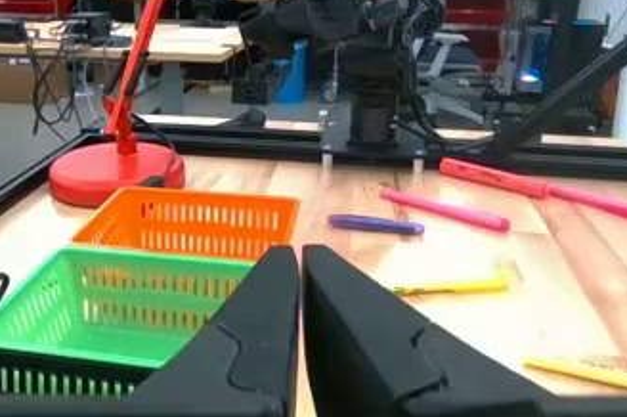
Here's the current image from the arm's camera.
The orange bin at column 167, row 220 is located 0.422 m from the end effector's fingertips.
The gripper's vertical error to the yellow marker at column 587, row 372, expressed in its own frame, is 0.191 m down.
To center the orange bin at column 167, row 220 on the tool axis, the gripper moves 0.078 m left and 0.164 m down.
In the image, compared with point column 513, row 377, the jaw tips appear higher.
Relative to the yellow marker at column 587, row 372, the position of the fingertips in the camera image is higher.
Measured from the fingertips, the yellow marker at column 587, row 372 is 0.352 m away.
